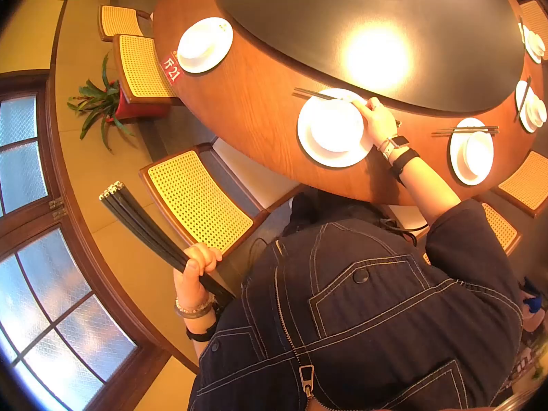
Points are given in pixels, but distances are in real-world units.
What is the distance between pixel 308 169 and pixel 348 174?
0.103m

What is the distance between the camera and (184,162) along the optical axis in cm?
71.6

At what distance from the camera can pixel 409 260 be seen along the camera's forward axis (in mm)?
167

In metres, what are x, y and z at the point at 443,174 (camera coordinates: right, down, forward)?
(0.448, -0.074, 0.422)

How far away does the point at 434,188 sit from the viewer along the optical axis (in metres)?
0.289

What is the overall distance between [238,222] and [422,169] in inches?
24.04

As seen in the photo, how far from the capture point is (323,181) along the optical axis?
0.516 m

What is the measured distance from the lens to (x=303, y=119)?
45.7 centimetres

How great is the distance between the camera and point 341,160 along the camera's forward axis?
486mm

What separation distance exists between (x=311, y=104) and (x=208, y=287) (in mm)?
424

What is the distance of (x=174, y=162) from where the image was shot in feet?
2.223

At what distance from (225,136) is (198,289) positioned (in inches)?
16.32

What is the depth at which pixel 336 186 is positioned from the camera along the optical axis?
20.15 inches

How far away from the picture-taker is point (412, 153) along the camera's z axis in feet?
1.107

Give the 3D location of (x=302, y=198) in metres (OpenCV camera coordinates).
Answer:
(0.180, -0.043, 1.311)

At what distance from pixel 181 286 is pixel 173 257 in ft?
0.175

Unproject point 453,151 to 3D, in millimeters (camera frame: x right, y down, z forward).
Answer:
(472, -134, 393)
